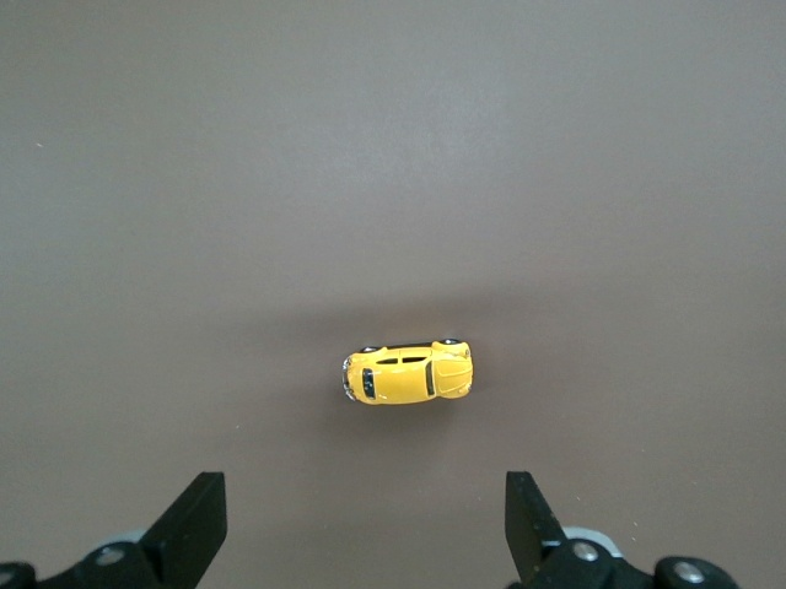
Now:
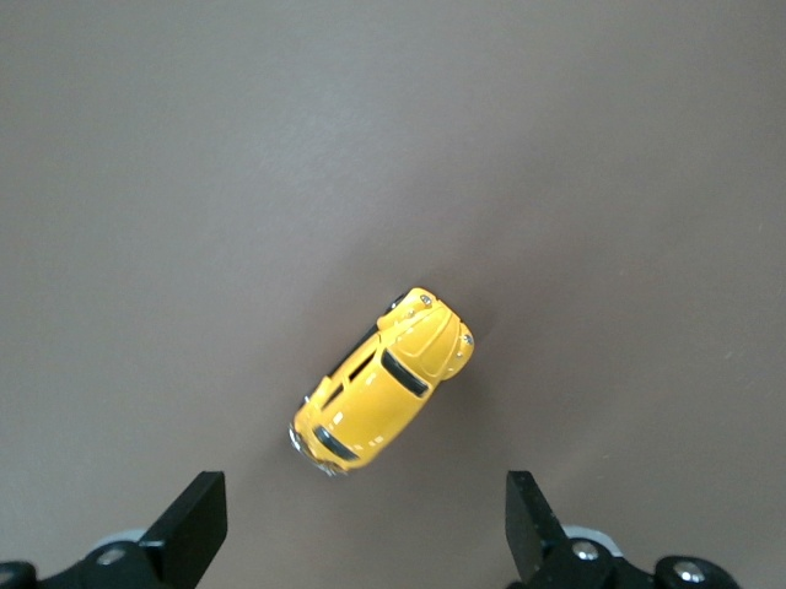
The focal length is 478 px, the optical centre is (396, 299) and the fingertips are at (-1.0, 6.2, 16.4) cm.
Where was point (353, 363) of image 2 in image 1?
[408, 353]
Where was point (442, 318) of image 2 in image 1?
[466, 368]
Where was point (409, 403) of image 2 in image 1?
[420, 394]
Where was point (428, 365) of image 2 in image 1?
[442, 384]
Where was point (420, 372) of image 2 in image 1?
[437, 385]
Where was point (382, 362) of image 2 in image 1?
[426, 366]
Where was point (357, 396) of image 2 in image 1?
[400, 372]
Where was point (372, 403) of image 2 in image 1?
[403, 380]
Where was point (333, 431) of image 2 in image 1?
[374, 376]
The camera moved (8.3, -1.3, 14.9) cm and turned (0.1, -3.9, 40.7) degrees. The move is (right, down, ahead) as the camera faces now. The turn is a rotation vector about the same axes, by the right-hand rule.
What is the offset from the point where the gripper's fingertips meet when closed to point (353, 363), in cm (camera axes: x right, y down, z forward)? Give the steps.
Match in image 1: (408, 353)
Lens distortion: small
With the camera's turn undone = (408, 353) rotated by (-0.1, 3.9, -40.7) degrees = (471, 322)
Shift in x = 471 - 353 = 118 px
Pixels from centre = 471 - 396 = 75 px
Depth = (focal length · move right - pixels from centre · move ahead) / shift = (478 · 8.3 - 75 · 14.9) / 118 = (3967.4 - 1117.5) / 118 = 2849.9 / 118 = 24.2 cm
Right of the camera = (x - centre x) · depth / focal length = (353 - 396) · 24.2 / 478 = -2.2 cm
Down from the camera = (y - centre y) · depth / focal length = (363 - 299) · 24.2 / 478 = 3.2 cm
From the fingertips = (right, down, depth) - fingertips = (-2.2, 3.2, 24.2) - (-1.0, 6.2, 16.4) = (-1.2, -3.0, 7.8) cm
Between the fingers? no
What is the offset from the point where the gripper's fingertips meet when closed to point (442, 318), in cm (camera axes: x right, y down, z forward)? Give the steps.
Match in image 1: (466, 368)
Lens distortion: small
With the camera's turn undone = (466, 368) rotated by (-0.1, 3.9, -40.7) degrees = (526, 295)
Shift in x = 526 - 442 = 84 px
Pixels from centre = 526 - 396 = 130 px
Depth = (focal length · move right - pixels from centre · move ahead) / shift = (478 · 8.3 - 130 · 14.9) / 84 = (3967.4 - 1937) / 84 = 2030.4 / 84 = 24.2 cm
Right of the camera = (x - centre x) · depth / focal length = (442 - 396) · 24.2 / 478 = 2.3 cm
Down from the camera = (y - centre y) · depth / focal length = (318 - 299) · 24.2 / 478 = 1.0 cm
From the fingertips = (right, down, depth) - fingertips = (2.3, 1.0, 24.2) - (-1.0, 6.2, 16.4) = (3.3, -5.2, 7.8) cm
Between the fingers? no
